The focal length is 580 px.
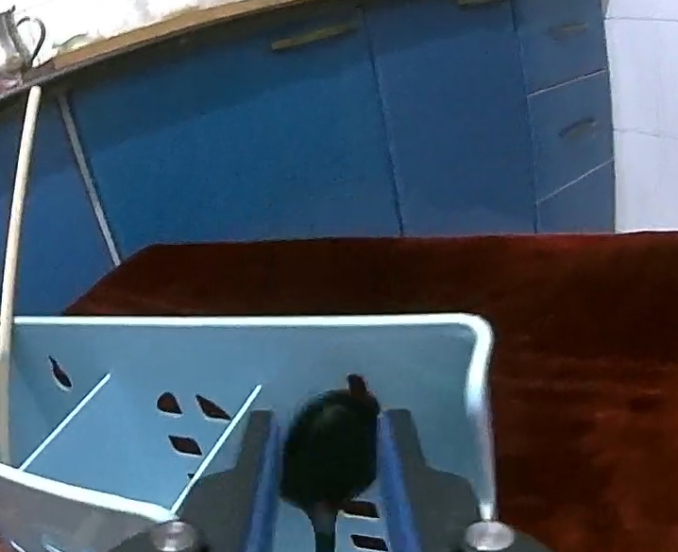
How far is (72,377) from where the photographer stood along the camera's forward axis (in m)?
0.197

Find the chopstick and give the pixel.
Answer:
[12, 240]

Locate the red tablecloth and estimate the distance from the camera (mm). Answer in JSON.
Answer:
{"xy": [652, 381], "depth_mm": 245}

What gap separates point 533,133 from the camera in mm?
1160

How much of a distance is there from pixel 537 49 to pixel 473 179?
33.1cm

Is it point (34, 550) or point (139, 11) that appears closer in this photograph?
point (34, 550)

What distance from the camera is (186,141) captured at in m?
0.727

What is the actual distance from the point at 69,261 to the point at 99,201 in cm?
8.4

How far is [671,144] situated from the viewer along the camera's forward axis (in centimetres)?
125.5

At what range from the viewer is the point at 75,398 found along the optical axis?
202 millimetres

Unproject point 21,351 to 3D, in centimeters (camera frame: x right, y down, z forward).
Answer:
(-12.3, 2.9, 20.0)

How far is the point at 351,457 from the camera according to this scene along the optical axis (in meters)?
0.125

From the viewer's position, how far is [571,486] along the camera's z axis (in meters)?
0.207

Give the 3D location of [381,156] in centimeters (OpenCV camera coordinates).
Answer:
(7.0, -19.4, 92.8)

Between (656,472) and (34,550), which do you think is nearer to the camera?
(34,550)

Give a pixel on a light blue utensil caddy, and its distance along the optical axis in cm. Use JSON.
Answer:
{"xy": [228, 327], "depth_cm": 15.5}

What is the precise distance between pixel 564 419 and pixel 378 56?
0.752 m

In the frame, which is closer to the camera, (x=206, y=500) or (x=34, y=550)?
(x=206, y=500)

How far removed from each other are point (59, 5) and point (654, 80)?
1.359 metres

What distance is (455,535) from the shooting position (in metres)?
0.081

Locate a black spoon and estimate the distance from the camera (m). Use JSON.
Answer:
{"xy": [323, 463], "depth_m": 0.124}
